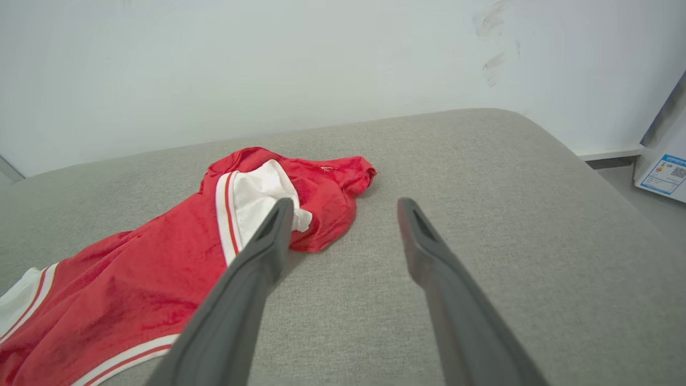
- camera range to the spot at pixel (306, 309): 23 centimeters
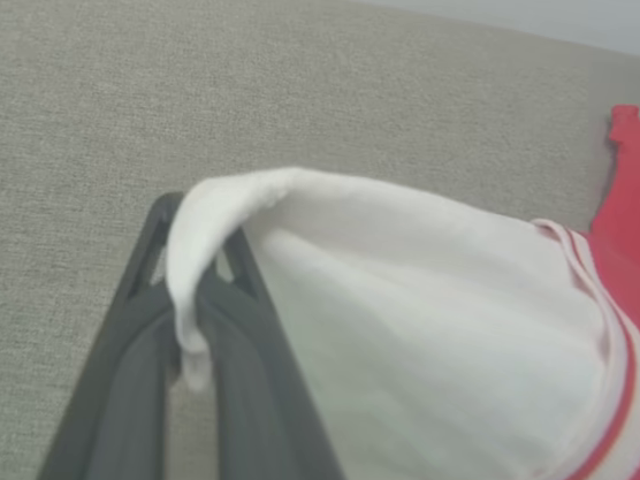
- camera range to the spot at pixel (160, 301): 8 centimeters
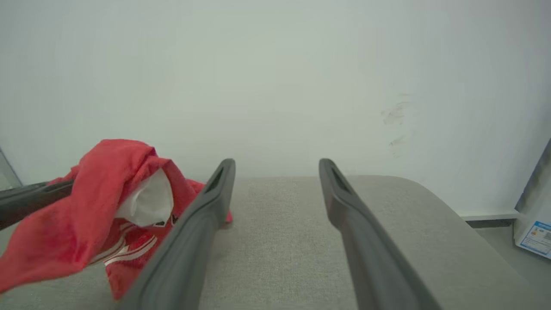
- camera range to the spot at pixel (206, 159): 70 centimeters
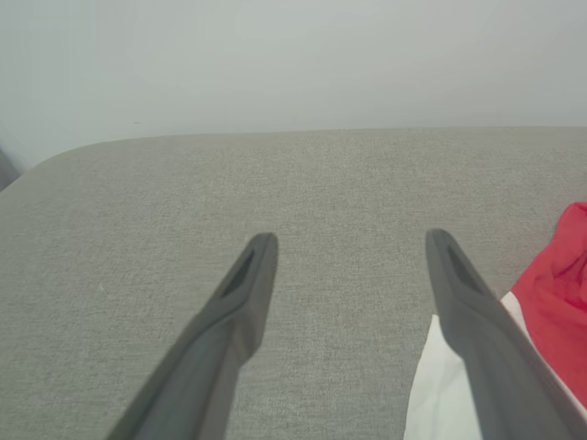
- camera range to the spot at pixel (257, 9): 57 centimeters
